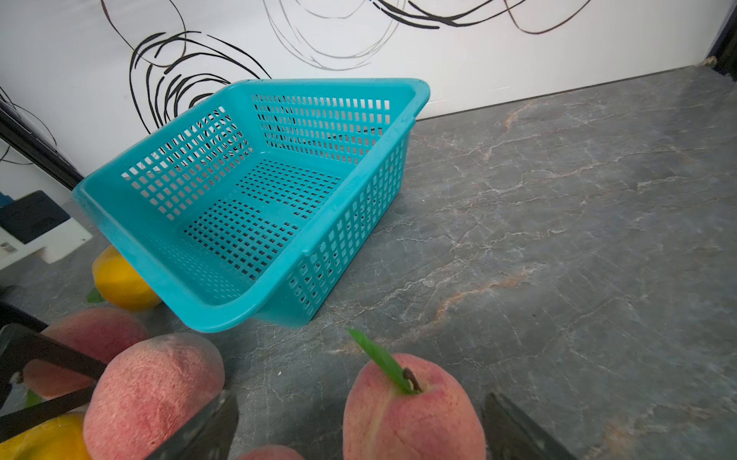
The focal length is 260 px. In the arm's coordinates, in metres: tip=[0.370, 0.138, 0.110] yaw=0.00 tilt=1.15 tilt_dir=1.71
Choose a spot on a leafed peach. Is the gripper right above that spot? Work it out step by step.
Leafed peach: at (414, 421)
Where the gripper would land: (388, 394)
Gap right in the image ≈ 0.013 m
Gap up in the image ≈ -0.011 m
Image right, in the arm's axes = (cos(yaw), sin(yaw)) = (cos(0.00), sin(0.00)) = (1.000, 0.000)
Image up, in the arm's axes = (-sin(yaw), cos(yaw)) = (0.000, 1.000)
Move = gap right × image right + gap up × image up = 0.013 × (1.000, 0.000) + (-0.011) × (0.000, 1.000) = (0.013, -0.011) m
Target = tip + move = (0.370, 0.138) + (0.013, -0.011) = (0.383, 0.127) m
Length of the move = √(0.013² + (-0.011)²) = 0.017 m
Lined up (within 0.02 m)? 0.017 < 0.02, so yes
